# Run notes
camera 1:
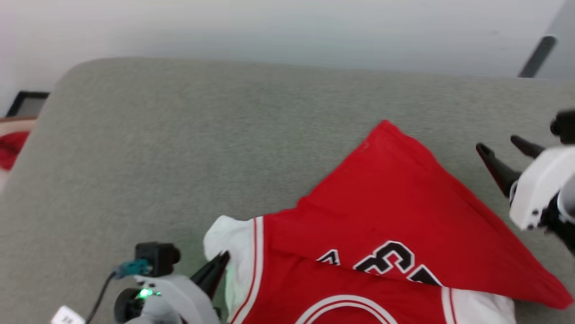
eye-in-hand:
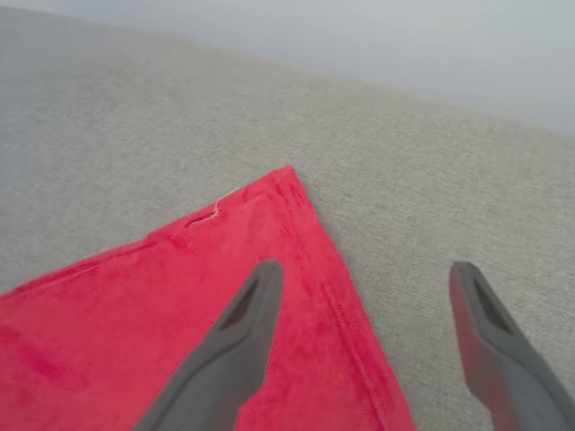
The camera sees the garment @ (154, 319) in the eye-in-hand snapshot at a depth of two hundred sixty-eight millimetres.
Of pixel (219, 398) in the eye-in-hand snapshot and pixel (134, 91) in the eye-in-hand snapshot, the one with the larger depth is pixel (134, 91) in the eye-in-hand snapshot.
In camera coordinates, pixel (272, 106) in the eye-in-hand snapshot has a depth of three hundred sixty-three millimetres.
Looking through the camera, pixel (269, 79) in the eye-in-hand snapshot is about three hundred ninety millimetres away.
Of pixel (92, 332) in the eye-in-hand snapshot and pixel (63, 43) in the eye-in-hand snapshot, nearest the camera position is pixel (92, 332) in the eye-in-hand snapshot.
